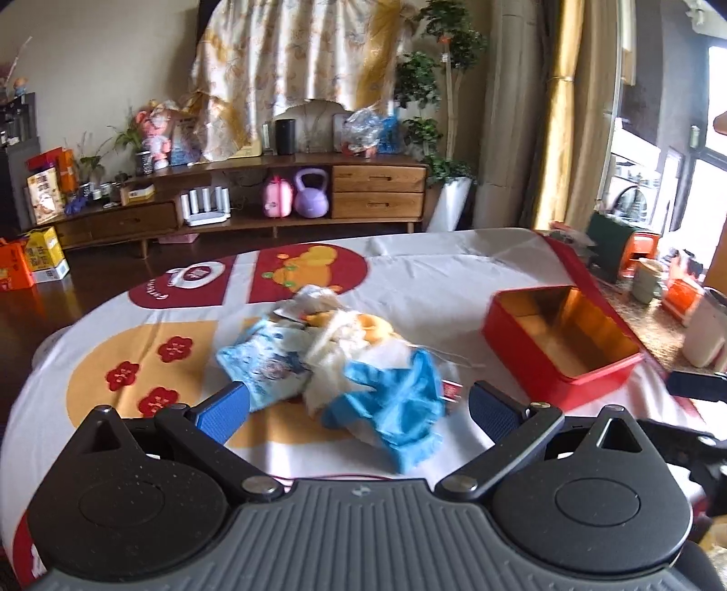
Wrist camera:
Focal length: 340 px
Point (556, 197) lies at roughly 161 cm from the camera.
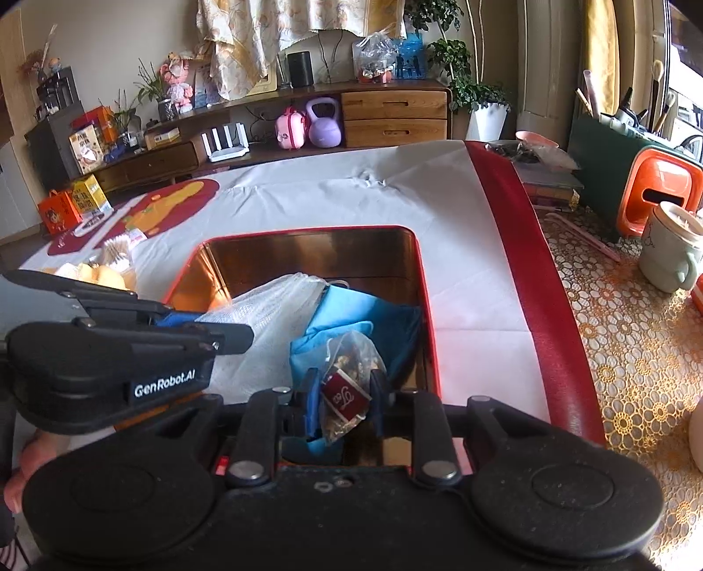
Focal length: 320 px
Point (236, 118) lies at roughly 162 cm from the camera.
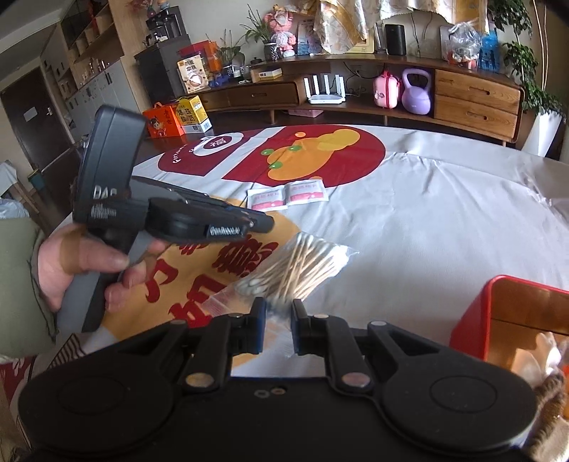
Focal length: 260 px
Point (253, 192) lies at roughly 34 cm from the camera.
